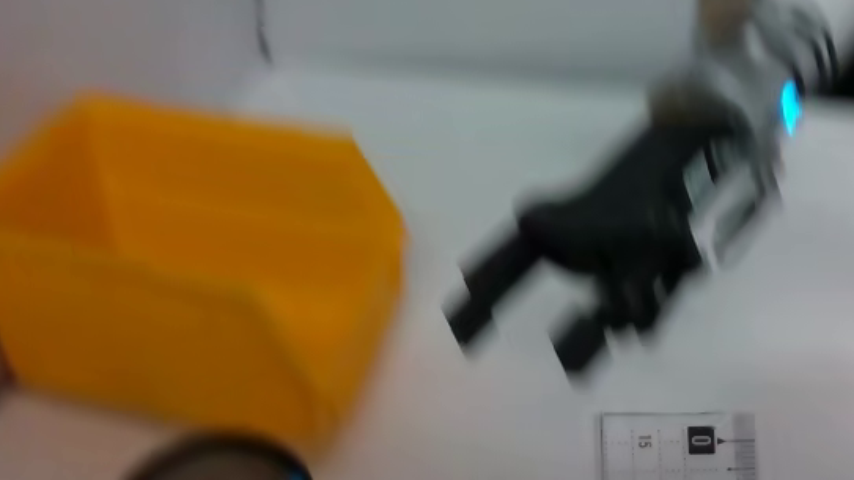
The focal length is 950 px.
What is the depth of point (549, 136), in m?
0.87
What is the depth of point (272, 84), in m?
0.95
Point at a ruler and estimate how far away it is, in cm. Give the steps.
Pixel: (713, 444)
Edge pixels: (601, 446), (755, 446)
Apparent size = 755 - 601 = 154 px
Actual size: about 8.8 cm
Depth = focal length * actual size / apparent size = 950 * 8.8 / 154 = 54.3 cm
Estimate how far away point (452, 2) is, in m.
0.88
